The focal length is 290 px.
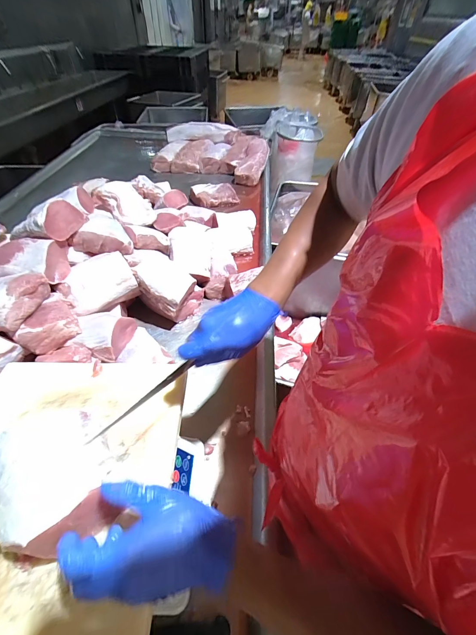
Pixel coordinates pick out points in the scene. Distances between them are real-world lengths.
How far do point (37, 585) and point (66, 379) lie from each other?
0.255 metres

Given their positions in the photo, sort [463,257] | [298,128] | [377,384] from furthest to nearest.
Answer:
[298,128], [377,384], [463,257]

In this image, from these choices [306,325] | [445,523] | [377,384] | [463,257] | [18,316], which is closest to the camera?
[445,523]

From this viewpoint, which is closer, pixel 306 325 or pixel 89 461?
pixel 89 461

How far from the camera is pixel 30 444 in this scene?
0.327 m

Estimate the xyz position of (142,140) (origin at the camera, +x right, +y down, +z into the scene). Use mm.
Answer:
(-657, -1210, 1983)

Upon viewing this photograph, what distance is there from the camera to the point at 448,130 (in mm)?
180

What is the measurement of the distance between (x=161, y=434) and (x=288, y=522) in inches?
7.87

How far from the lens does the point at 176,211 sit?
40.70 inches

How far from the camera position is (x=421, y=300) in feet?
0.564

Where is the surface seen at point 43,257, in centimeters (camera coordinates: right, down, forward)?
(-41.9, -12.8, 61.4)

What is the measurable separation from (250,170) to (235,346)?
4.214ft

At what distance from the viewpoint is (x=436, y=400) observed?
0.501ft

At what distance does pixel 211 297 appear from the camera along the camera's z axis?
846 millimetres

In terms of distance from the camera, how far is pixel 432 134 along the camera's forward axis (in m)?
0.189

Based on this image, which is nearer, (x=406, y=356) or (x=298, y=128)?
(x=406, y=356)

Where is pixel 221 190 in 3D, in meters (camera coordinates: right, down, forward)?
(-0.076, -0.551, 1.259)

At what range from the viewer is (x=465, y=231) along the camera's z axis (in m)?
0.162

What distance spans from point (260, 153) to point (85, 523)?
1.606 meters

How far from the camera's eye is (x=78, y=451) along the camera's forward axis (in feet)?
1.101

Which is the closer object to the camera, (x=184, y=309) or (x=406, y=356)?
(x=406, y=356)

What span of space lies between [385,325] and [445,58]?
0.180 metres

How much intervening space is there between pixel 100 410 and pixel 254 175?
50.68 inches
